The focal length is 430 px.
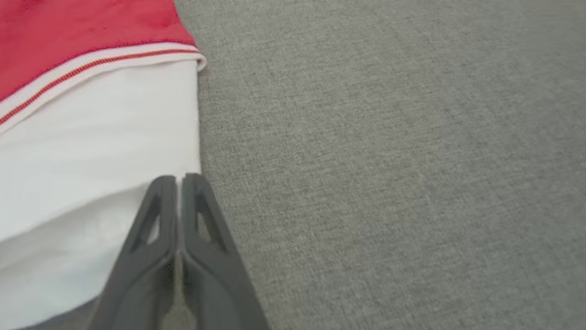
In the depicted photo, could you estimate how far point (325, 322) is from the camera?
0.129 meters

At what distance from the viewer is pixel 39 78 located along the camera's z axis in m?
0.163

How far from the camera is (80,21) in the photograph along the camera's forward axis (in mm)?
197

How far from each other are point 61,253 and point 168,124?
0.198 feet

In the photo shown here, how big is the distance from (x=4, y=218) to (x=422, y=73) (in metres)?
0.174

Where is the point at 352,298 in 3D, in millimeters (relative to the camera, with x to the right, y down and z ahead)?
(18, 40, 135)

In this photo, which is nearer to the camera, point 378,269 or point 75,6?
point 378,269

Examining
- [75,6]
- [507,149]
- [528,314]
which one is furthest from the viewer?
[75,6]

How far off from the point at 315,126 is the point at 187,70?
59 millimetres

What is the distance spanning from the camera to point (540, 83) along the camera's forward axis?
0.202m

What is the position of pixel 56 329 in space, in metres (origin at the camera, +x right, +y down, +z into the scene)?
(-0.071, 0.051, 0.117)

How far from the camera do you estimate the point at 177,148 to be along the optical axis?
5.82 inches

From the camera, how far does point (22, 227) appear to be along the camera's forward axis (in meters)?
0.119

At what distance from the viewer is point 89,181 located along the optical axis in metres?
0.132

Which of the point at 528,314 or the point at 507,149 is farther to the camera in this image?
the point at 507,149

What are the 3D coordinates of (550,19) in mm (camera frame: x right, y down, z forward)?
(122, -70, 236)

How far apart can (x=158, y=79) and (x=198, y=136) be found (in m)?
0.036

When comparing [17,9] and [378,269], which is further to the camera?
[17,9]

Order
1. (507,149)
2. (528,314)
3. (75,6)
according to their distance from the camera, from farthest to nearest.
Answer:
1. (75,6)
2. (507,149)
3. (528,314)

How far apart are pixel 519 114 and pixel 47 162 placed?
0.593ft

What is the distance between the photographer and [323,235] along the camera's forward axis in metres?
0.146

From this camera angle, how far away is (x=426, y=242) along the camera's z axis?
0.148m

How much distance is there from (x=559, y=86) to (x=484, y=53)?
0.104 feet
